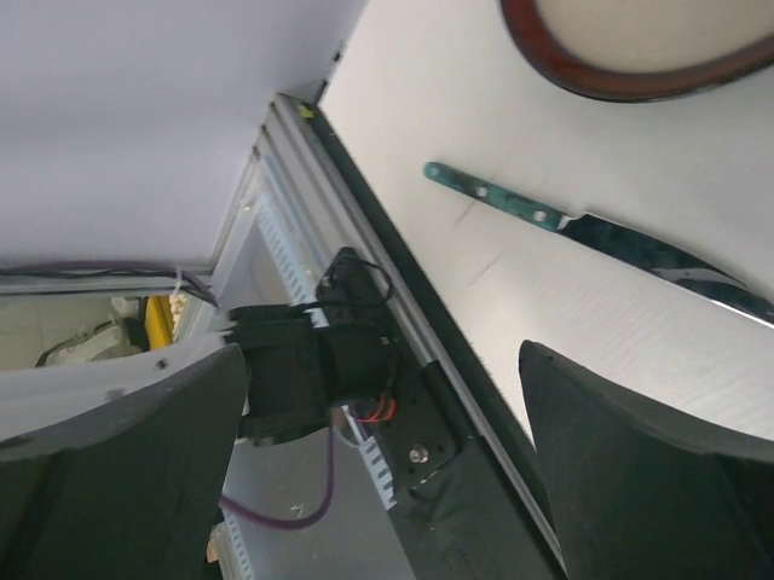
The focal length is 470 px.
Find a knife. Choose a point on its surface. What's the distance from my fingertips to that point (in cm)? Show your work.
Where the fingertips would meet: at (384, 352), depth ≈ 14.9 cm
Knife: at (617, 241), depth ≈ 24.4 cm
Ahead = object depth - fingertip depth = 24.4 - 14.9 = 9.5 cm
Right of the fingertips ≈ 12.0 cm
Down from the fingertips ≈ -4.6 cm
Total distance = √(ahead² + right² + down²) = √(9.5² + 12.0² + (-4.6)²) = 16.0 cm
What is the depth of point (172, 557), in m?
0.097
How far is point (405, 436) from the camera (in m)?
0.363
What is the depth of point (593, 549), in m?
0.097
